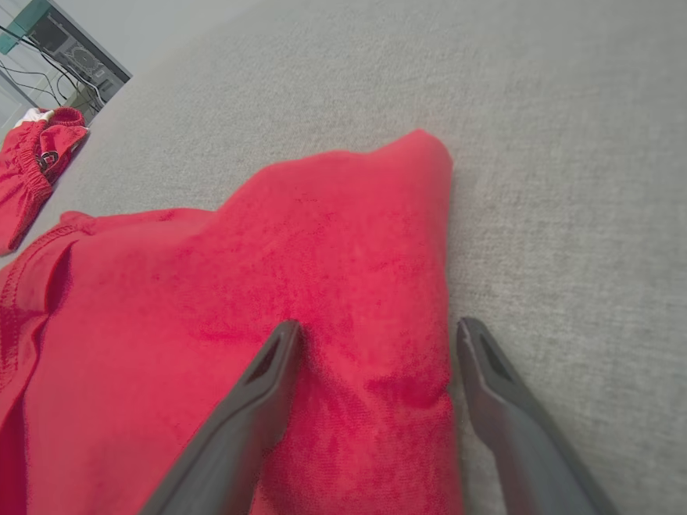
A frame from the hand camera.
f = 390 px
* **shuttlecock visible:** No
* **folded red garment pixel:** (227, 298)
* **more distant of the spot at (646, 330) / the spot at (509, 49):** The spot at (509, 49)
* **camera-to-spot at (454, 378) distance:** 9.5 cm
